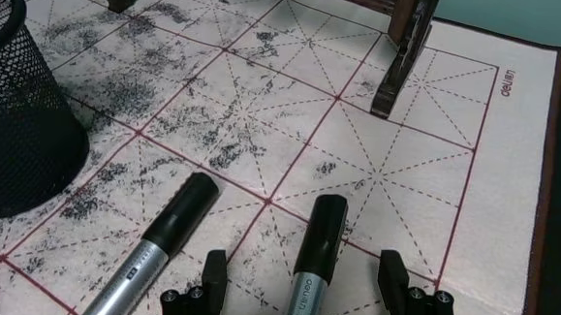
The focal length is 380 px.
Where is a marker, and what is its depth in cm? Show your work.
Pixel: (170, 231)
Endpoints: (117, 270), (145, 291)
Span in pixels = √((145 − 117)² + (291 − 270)²) = 35 px
True span ≈ 1.6 cm
Distance from the camera = focal length × true span ÷ span in pixels = 380 × 1.6 ÷ 35 = 17.4 cm
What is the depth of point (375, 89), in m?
0.285
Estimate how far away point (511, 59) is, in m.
0.310
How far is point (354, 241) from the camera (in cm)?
20.6
